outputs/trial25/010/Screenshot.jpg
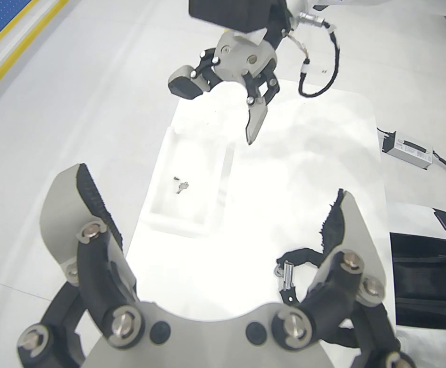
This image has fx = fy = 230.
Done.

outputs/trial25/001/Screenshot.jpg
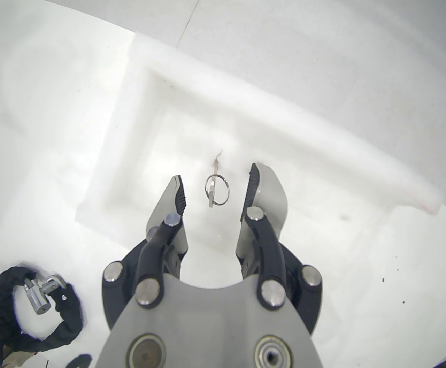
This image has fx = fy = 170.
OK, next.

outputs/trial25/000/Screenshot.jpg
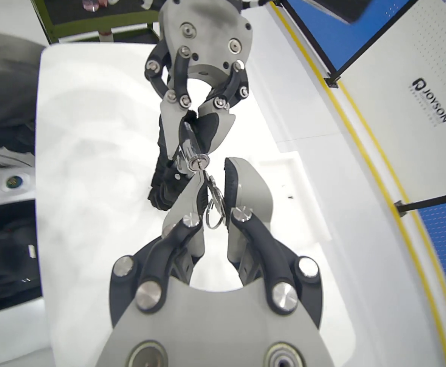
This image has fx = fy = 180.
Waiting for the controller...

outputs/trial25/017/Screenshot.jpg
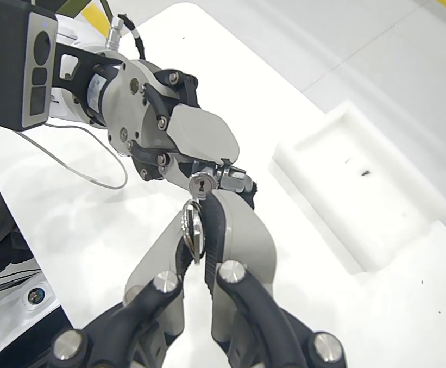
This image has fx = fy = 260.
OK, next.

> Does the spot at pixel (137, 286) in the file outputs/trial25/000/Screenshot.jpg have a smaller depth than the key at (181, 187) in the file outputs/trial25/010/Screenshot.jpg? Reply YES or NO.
YES
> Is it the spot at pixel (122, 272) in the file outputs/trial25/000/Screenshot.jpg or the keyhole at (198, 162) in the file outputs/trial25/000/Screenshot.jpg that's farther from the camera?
keyhole at (198, 162) in the file outputs/trial25/000/Screenshot.jpg
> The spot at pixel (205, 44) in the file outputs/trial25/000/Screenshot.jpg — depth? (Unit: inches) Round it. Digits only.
5
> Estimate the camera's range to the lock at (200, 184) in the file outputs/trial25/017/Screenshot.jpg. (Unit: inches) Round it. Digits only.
7
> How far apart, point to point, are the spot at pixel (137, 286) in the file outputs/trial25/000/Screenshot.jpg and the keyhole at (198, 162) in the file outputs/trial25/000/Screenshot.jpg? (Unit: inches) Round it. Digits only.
4
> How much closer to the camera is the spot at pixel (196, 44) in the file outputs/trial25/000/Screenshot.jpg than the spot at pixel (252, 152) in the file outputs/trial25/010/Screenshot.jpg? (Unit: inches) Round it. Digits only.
19
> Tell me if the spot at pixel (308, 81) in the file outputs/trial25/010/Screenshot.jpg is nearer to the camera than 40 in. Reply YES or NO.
NO
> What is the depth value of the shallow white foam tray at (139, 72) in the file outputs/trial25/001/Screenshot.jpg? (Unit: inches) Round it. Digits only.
6
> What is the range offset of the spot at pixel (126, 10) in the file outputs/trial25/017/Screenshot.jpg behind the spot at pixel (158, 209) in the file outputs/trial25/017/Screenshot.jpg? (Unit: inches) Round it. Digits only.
41
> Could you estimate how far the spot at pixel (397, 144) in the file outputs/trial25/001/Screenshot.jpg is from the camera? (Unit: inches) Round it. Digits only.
6
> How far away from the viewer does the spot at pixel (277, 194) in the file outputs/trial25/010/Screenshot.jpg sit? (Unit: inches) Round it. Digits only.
23
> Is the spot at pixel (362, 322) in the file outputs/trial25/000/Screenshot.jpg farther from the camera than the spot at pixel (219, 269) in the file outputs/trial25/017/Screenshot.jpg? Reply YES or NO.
YES
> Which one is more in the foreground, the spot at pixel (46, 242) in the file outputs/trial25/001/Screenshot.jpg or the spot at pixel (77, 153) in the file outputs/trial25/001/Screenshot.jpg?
spot at pixel (77, 153) in the file outputs/trial25/001/Screenshot.jpg
